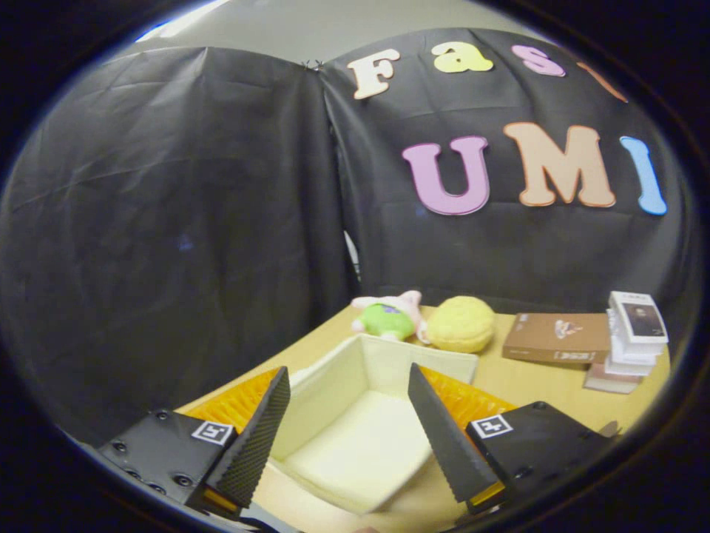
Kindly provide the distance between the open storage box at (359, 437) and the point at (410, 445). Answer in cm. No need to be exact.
8cm
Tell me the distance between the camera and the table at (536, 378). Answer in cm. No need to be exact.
33cm
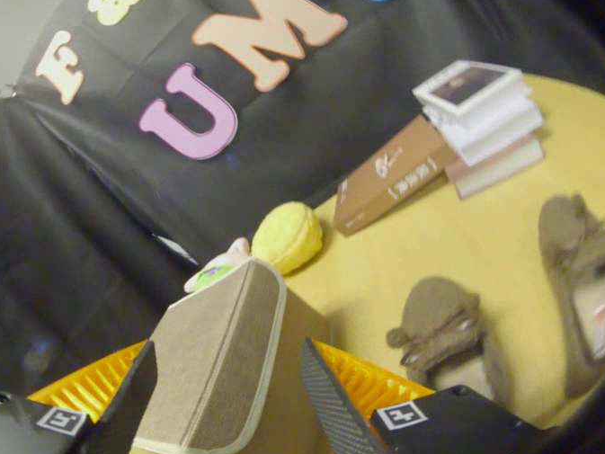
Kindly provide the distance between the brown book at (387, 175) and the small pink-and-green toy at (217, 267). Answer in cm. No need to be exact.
44cm
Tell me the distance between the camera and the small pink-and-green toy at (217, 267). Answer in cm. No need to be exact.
67cm
